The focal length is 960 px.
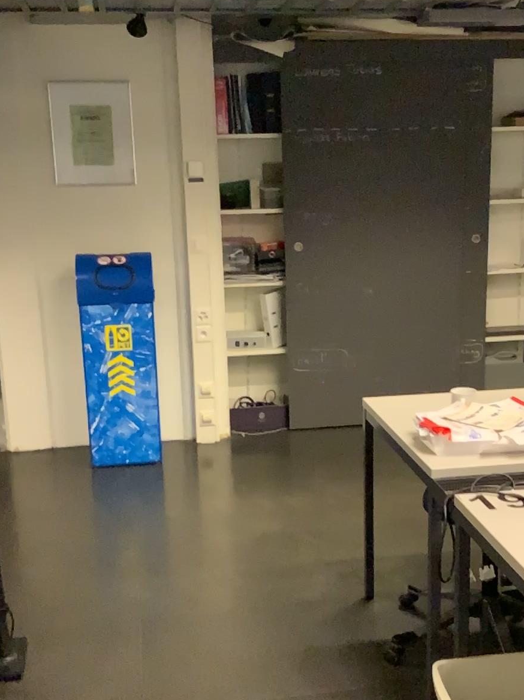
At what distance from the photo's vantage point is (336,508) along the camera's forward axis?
4299mm

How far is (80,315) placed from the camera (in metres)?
4.85

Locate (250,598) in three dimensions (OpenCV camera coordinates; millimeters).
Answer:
(-40, 890, 3393)

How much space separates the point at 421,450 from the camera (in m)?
2.60

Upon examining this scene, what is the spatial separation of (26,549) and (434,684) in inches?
83.3

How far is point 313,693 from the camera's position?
109 inches

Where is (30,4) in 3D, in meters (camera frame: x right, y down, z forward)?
(-0.85, -1.27, 3.62)

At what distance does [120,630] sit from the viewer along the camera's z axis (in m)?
3.19

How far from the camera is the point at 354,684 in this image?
2.81 metres

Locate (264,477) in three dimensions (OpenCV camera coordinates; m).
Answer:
(0.01, 0.64, 4.82)

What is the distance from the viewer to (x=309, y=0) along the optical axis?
353 cm

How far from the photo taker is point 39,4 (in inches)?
143

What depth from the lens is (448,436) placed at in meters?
2.65
